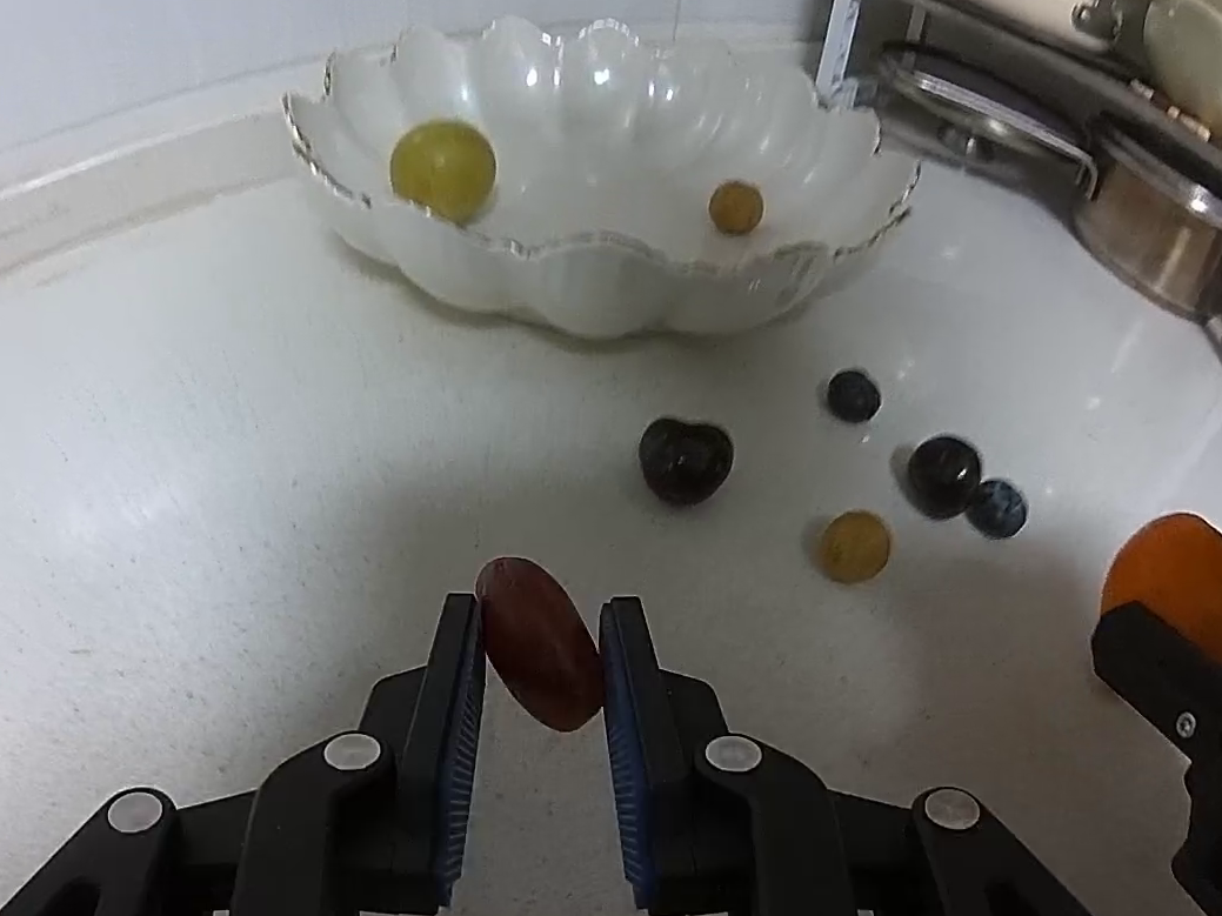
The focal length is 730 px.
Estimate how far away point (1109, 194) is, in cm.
37.5
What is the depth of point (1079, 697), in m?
0.178
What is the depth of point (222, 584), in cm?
19.8
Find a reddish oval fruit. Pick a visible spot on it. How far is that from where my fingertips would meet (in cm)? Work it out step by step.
Where the fingertips would meet: at (541, 621), depth ≈ 13.1 cm
Reddish oval fruit: at (539, 644), depth ≈ 11.6 cm
Ahead = object depth - fingertip depth = 11.6 - 13.1 = -1.5 cm
Right of the fingertips ≈ 0.0 cm
Down from the fingertips ≈ 0.0 cm
Straight-line distance = √(ahead² + right² + down²) = √((-1.5)² + 0.0² + 0.0²) = 1.5 cm
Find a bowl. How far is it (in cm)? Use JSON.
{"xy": [611, 135], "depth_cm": 40.2}
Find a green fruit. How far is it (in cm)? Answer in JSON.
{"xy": [441, 162], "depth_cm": 29.9}
